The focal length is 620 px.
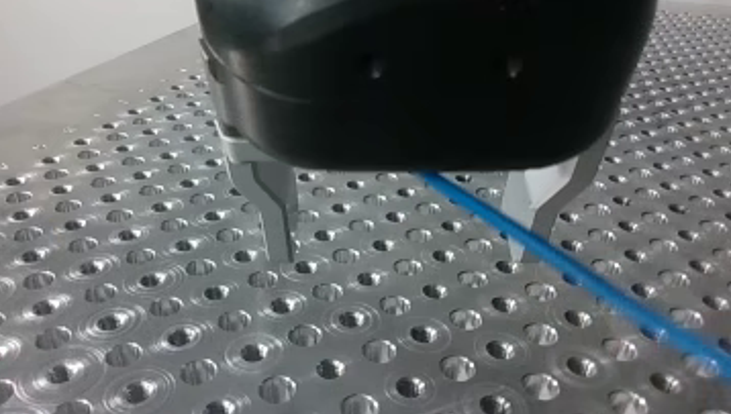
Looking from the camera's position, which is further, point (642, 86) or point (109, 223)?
point (642, 86)

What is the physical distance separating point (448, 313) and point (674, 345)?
6.0 centimetres

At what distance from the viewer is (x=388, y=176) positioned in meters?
0.250

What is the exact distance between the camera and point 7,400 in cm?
13.8

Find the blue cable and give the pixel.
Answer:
[580, 276]

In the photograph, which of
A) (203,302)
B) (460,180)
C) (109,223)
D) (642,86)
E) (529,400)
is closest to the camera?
(529,400)

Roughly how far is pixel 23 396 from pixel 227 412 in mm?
47

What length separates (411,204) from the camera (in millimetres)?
229

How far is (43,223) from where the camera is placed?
0.206 meters

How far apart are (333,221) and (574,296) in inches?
3.24

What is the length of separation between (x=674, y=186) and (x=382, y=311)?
0.493 ft

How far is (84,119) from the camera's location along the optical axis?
0.945ft

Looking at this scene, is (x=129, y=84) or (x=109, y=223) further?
(x=129, y=84)

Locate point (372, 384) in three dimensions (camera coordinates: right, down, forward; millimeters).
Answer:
(2, 43, 148)

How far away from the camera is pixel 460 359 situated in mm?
158

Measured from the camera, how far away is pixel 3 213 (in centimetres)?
21.0

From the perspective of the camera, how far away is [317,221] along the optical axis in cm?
21.5

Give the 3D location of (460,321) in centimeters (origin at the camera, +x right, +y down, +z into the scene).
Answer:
(2.7, 3.2, 17.3)

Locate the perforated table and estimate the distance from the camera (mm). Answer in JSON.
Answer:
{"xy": [123, 341], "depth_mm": 157}
